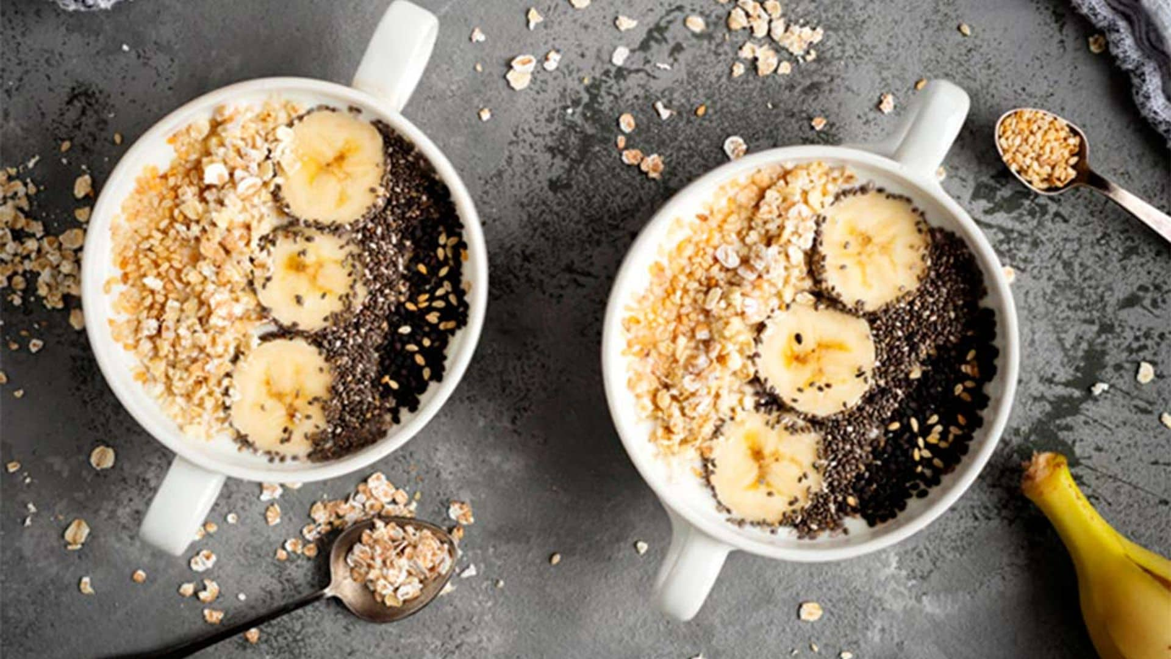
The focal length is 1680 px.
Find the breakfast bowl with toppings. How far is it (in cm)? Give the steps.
Location: (808, 353)
Edge pixels: (668, 611), (953, 86)
Size in pixels = sqrt((953 - 668)^2 + (611 - 86)^2) = 597 px
True size: about 17.9 cm
Distance from the camera = focal length * true size / size in pixels = 1680 * 17.9 / 597 = 50.4 cm
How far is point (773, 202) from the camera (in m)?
0.498
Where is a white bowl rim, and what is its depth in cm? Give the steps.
Location: (641, 260)
Edge pixels: (609, 302), (1013, 394)
Size in pixels = sqrt((1013 - 609)^2 + (394 - 302)^2) = 414 px
True size: about 12.2 cm
Distance from the camera = focal length * true size / size in pixels = 1680 * 12.2 / 414 = 49.5 cm
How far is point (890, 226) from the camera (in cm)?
50.3
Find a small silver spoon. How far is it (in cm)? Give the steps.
Location: (335, 587)
Edge pixels: (124, 658), (452, 545)
Size in pixels = sqrt((452 - 124)^2 + (658 - 545)^2) = 347 px
True size: about 11.1 cm
Distance from the camera = focal length * true size / size in pixels = 1680 * 11.1 / 347 = 53.7 cm
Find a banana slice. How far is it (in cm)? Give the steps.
Location: (816, 358)
Edge pixels: (758, 340), (870, 375)
Size in pixels = sqrt((870 - 758)^2 + (375 - 340)^2) = 117 px
True size: about 3.5 cm
Distance from the camera = focal length * true size / size in pixels = 1680 * 3.5 / 117 = 50.3 cm
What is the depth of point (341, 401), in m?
0.509
